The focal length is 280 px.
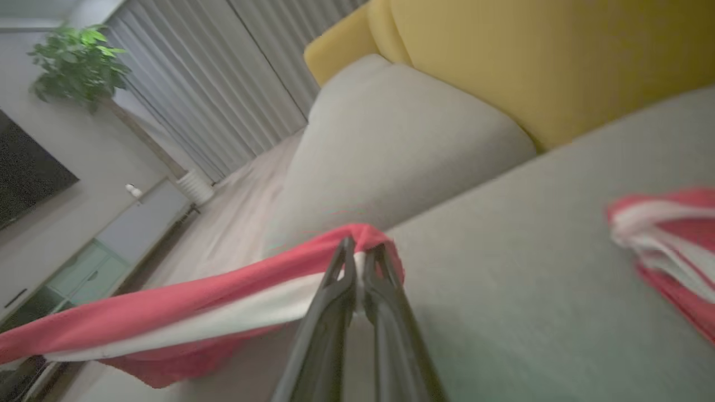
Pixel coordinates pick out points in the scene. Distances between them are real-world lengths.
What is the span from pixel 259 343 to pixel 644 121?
45.0cm

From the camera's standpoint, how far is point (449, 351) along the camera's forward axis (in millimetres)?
179

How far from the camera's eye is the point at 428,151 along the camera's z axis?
0.484 metres

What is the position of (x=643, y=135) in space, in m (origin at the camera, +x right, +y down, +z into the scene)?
(0.268, -0.083, 0.245)

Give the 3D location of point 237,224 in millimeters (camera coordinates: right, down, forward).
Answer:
(-866, 4, 1978)

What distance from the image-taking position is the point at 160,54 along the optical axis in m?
3.029

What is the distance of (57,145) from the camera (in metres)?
2.222

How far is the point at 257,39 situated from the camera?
3047 mm

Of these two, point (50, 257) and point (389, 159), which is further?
point (50, 257)

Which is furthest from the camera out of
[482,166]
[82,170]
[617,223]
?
[82,170]

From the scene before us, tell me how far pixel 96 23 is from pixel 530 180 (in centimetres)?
447.5

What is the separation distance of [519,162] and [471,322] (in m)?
0.358

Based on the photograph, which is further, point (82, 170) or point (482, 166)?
point (82, 170)

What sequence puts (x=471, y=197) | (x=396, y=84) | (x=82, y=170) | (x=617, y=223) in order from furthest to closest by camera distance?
1. (x=82, y=170)
2. (x=396, y=84)
3. (x=471, y=197)
4. (x=617, y=223)

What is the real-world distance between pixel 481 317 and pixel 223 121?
13.194 ft

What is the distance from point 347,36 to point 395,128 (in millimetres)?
2190

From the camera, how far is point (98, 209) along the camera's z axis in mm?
2329

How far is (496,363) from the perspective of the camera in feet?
0.525

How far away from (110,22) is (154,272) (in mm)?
2859

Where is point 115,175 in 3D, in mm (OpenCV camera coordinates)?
(-2355, -468, 2606)

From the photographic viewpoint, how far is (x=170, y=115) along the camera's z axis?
11.147 feet

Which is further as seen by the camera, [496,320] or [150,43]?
[150,43]

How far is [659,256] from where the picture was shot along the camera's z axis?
0.137 metres
